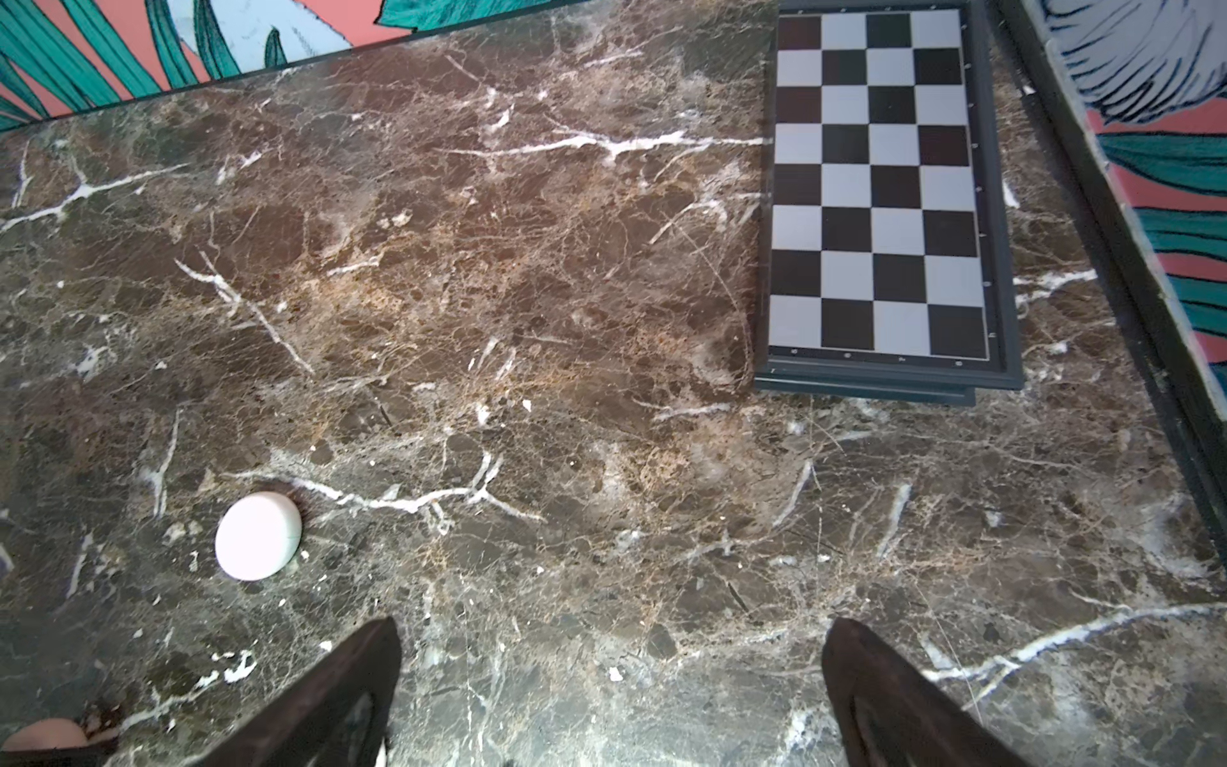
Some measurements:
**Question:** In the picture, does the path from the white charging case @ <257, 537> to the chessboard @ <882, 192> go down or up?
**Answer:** up

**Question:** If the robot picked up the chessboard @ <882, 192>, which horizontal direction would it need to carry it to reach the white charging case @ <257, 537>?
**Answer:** left

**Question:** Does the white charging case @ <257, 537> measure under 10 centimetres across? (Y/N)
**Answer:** Y

